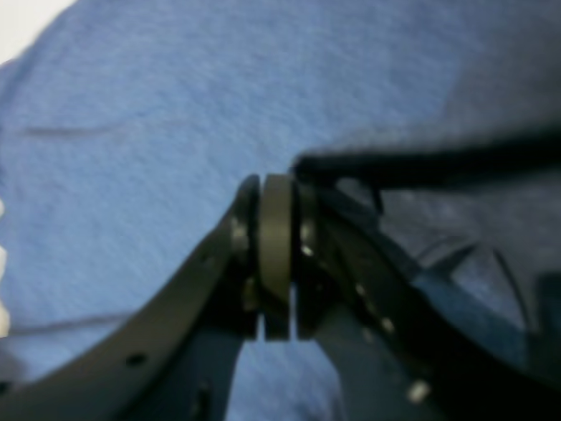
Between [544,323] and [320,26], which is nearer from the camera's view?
[544,323]

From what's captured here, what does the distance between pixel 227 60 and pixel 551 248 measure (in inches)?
6.65

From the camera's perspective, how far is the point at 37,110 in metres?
0.334

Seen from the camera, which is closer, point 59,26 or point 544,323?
point 544,323

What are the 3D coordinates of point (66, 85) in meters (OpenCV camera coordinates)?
(-0.159, -0.093, 0.309)

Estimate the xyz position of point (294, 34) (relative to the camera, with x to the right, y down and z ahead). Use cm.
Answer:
(0.7, -7.9, 17.9)

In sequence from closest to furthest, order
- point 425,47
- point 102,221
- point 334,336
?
point 334,336 → point 425,47 → point 102,221

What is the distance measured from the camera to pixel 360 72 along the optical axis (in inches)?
6.19

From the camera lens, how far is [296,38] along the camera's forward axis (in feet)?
0.583

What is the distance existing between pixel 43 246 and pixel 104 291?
0.094m

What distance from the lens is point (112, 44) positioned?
272 millimetres

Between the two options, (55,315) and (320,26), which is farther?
(55,315)

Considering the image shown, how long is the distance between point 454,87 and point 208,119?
0.129 metres

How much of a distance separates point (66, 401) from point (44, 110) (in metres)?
0.335

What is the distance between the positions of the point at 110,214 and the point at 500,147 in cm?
24.2

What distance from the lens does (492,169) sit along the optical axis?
124 mm

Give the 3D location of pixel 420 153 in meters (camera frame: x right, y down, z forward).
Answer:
(0.049, -0.020, 0.134)

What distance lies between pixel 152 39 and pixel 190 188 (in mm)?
97

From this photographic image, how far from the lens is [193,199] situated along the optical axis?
22.3 centimetres

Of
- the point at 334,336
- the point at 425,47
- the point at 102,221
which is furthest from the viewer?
the point at 102,221

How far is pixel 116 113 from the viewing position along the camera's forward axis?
0.270 metres

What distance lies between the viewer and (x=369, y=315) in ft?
0.223

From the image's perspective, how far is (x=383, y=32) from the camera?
0.492 ft
